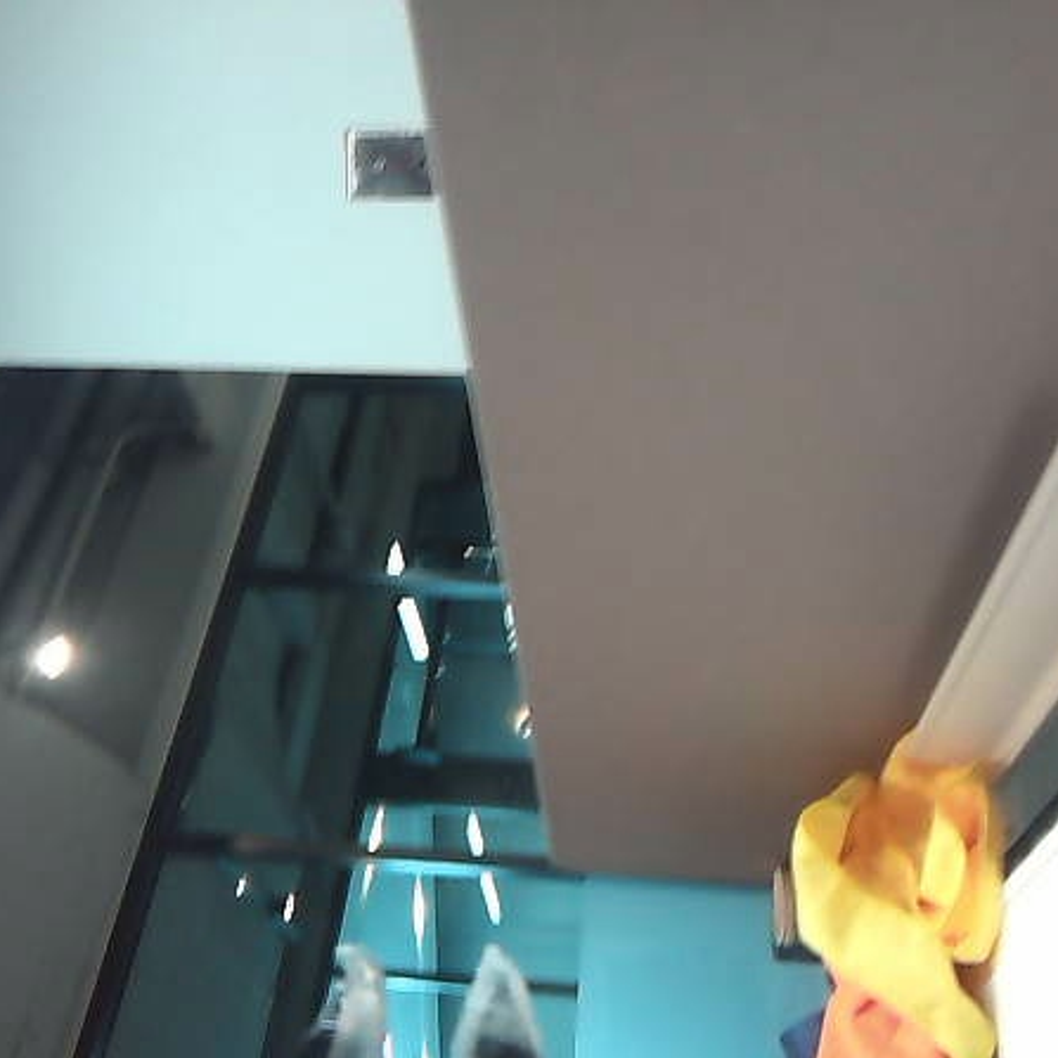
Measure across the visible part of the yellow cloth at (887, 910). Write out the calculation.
Real size ≈ 14.0 cm
Endpoints: (798, 910), (1000, 910)
Size in pixels = 1000 − 798 = 202 px
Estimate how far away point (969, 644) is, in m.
0.667
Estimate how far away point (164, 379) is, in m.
4.176
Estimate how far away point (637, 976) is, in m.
3.182
